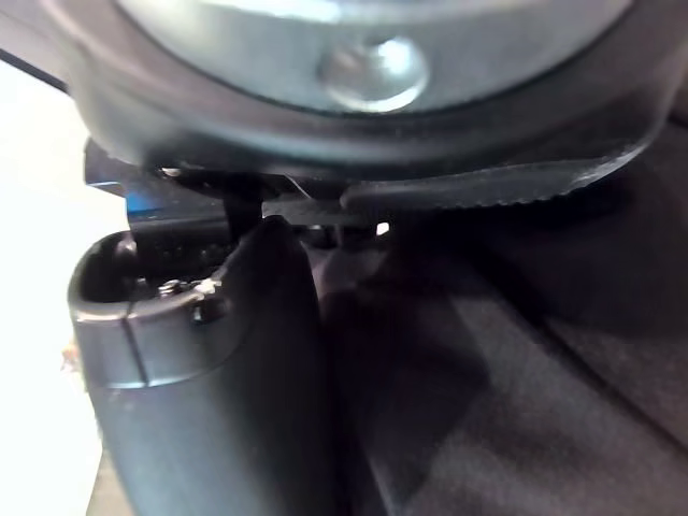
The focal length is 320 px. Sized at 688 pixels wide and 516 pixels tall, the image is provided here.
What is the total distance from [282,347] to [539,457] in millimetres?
64

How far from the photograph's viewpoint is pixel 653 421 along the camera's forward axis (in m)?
0.074

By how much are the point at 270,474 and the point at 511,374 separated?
62 mm

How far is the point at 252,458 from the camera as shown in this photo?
2.57 inches

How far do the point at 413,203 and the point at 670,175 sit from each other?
0.087 m

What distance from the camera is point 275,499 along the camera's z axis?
0.071 m

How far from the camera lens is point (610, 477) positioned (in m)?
0.071

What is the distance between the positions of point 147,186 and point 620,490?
0.395 feet

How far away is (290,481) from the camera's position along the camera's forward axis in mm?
72

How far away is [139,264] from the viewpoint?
66 millimetres

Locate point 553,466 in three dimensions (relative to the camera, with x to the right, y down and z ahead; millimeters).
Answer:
(46, 46, 74)

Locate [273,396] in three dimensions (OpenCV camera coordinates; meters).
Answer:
(-0.016, 0.028, 0.067)

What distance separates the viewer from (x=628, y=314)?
84 millimetres

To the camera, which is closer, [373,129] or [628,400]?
[373,129]

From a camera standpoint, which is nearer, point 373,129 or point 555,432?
point 373,129

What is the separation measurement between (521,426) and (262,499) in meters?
0.062

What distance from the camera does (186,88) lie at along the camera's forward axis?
0.049 meters

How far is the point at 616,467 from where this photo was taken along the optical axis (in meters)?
0.072

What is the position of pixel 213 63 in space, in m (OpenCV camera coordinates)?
(-0.020, -0.028, 0.046)
